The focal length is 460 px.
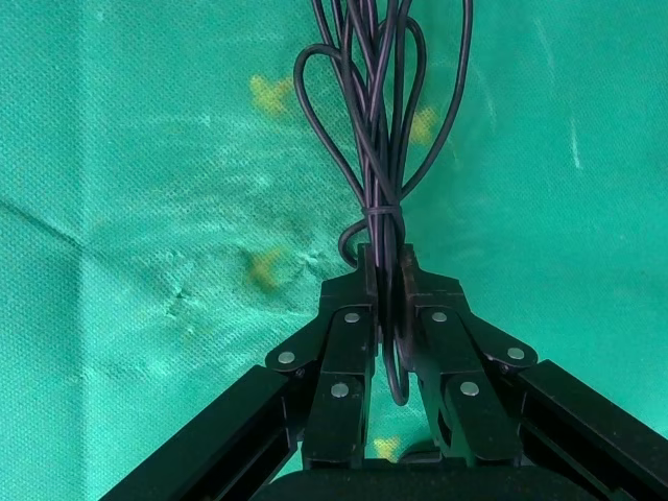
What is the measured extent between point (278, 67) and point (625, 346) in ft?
0.651

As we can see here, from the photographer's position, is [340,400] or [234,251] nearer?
[340,400]

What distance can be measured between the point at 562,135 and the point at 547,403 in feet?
0.409

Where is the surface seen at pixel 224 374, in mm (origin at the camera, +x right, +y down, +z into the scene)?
(-40, 46, 170)

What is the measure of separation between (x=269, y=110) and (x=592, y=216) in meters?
0.138

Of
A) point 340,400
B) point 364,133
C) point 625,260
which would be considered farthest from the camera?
point 625,260

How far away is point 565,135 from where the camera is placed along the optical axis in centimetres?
17.4

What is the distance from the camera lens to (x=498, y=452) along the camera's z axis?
7.2cm

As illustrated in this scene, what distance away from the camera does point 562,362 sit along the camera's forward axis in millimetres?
202

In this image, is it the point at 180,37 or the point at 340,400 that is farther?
the point at 180,37

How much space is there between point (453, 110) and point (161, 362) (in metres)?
0.138

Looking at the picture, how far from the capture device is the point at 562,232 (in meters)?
0.185

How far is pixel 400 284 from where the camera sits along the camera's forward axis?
13.9 cm

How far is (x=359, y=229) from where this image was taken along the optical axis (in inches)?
6.56

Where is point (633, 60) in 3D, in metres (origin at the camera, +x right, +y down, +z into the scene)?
(0.118, -0.075, 0.173)

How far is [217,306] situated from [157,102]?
7.0 cm

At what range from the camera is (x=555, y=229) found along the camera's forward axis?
18.4 centimetres

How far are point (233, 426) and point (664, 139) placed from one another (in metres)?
0.203

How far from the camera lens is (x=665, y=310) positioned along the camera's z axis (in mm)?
208

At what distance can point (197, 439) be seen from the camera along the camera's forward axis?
0.079 m

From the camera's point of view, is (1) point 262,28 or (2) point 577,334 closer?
(1) point 262,28

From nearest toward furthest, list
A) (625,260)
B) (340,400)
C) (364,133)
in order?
(340,400) → (364,133) → (625,260)

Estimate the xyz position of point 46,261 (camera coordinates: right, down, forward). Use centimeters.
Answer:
(-9.2, 0.4, 15.0)
